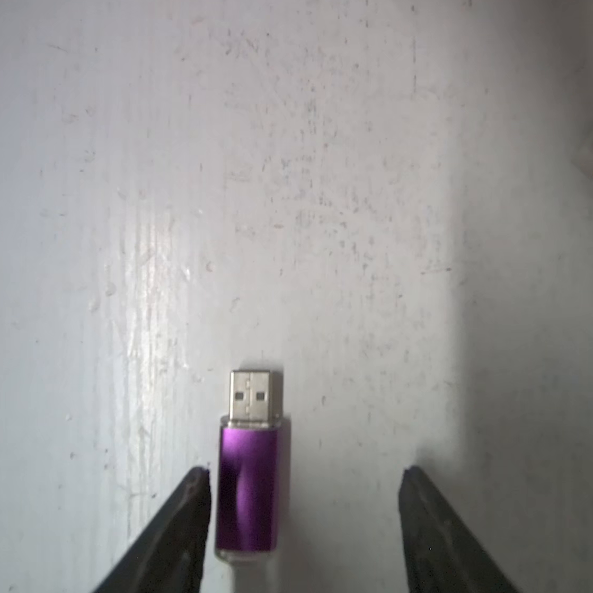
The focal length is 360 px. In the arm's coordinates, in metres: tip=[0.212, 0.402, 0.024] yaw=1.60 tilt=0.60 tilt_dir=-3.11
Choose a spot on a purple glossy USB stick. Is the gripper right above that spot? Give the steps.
Purple glossy USB stick: at (245, 497)
Spot straight below the gripper: (306, 471)
Gap right in the picture: about -0.017 m
Gap up in the picture: about -0.004 m
Picture right, in the arm's axes = (cos(yaw), sin(yaw)) = (cos(1.60), sin(1.60)) = (-0.029, 1.000)
Picture up, in the arm's axes = (-sin(yaw), cos(yaw)) = (-1.000, -0.029)
Move = gap right * picture right + gap up * picture up = -0.017 * (-0.029, 1.000) + (-0.004) * (-1.000, -0.029) = (0.004, -0.017) m
New position = tip + move = (0.212, 0.402) + (0.004, -0.017) = (0.216, 0.385) m
Distance to move = sqrt(0.004^2 + (-0.017)^2) = 0.017 m
Lined up (within 0.02 m)? 0.017 < 0.02, so yes
